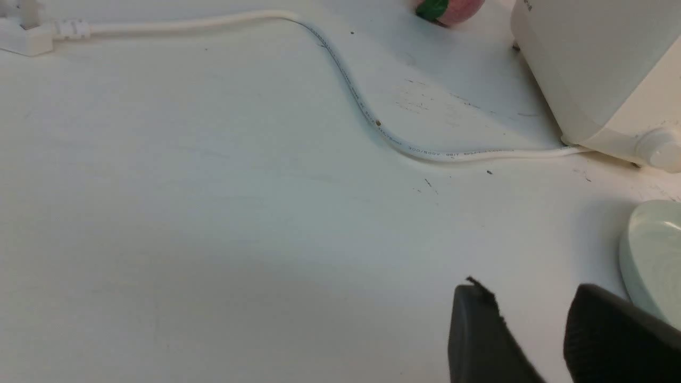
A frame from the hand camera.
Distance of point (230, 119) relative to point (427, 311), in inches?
6.2
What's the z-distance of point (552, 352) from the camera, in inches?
9.9
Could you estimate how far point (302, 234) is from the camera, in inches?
9.6
